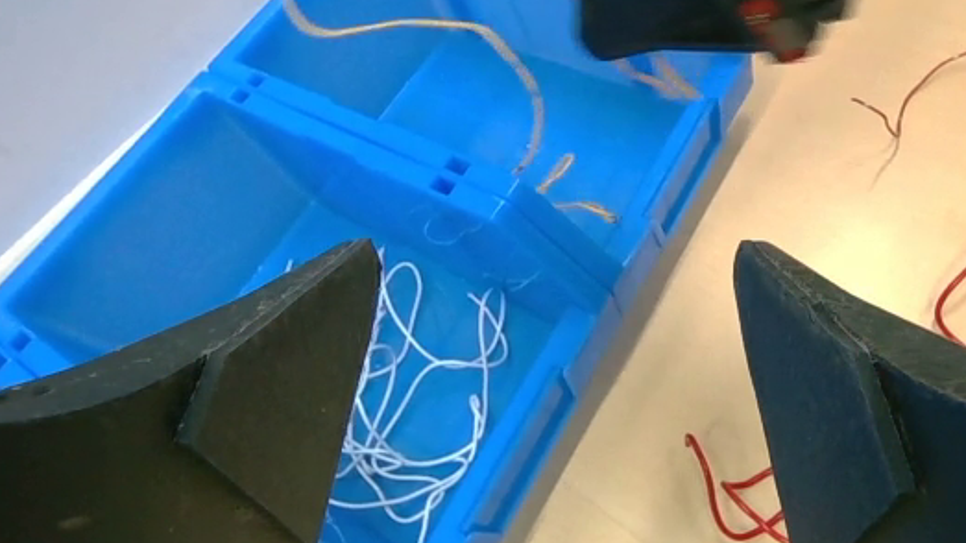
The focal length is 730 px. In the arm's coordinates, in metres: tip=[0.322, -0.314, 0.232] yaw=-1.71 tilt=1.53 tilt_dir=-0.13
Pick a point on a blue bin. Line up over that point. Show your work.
Blue bin: pixel (427, 95)
Going straight down, the gripper lands at: (687, 491)
Error right in the picture ~ -0.147 m
Error up in the picture ~ 0.251 m
Picture right, in the arm's axes = (cos(yaw), sin(yaw)) = (cos(-1.71), sin(-1.71)) = (-0.139, -0.990)
Picture up, in the arm's axes = (-sin(yaw), cos(yaw)) = (0.990, -0.139)
Move = error right * picture right + error up * picture up = -0.147 * (-0.139, -0.990) + 0.251 * (0.990, -0.139) = (0.269, 0.111) m
Goal = tip + move = (0.322, -0.314) + (0.269, 0.111) = (0.591, -0.203) m
Distance to move = sqrt(0.269**2 + 0.111**2) = 0.291 m
Lined up before moving (within 0.02 m)? 0.291 >= 0.02, so no
